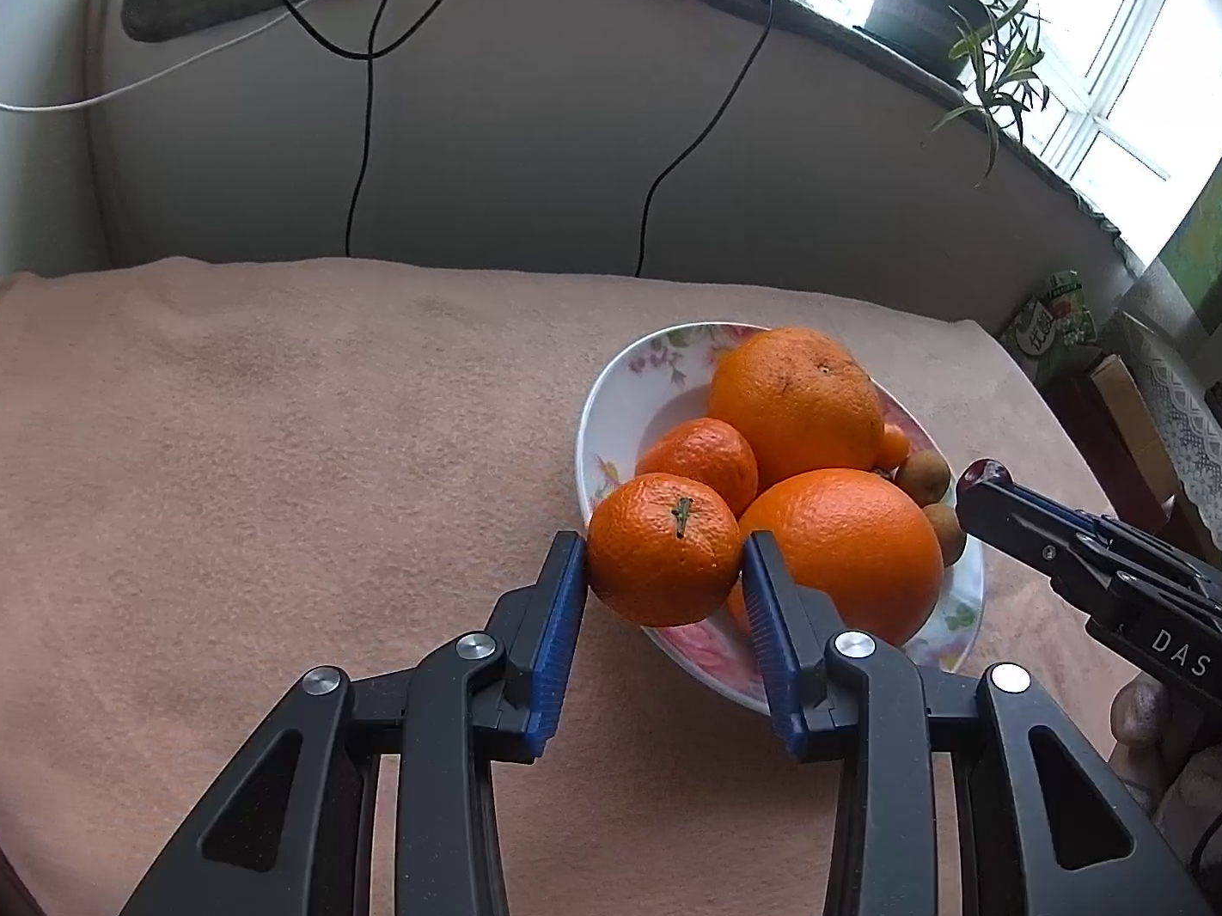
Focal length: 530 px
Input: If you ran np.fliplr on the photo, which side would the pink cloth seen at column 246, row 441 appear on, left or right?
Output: Right
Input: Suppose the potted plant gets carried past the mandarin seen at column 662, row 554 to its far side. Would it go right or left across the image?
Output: Left
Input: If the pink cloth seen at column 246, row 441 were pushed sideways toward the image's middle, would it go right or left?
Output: Right
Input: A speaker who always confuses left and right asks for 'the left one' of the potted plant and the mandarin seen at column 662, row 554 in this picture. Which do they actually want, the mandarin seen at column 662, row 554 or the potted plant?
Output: The potted plant
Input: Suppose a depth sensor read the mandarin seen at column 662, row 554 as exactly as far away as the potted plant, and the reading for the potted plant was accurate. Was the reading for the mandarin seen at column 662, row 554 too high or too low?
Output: Too high
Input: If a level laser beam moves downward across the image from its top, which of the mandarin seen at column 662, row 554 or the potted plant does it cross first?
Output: The potted plant
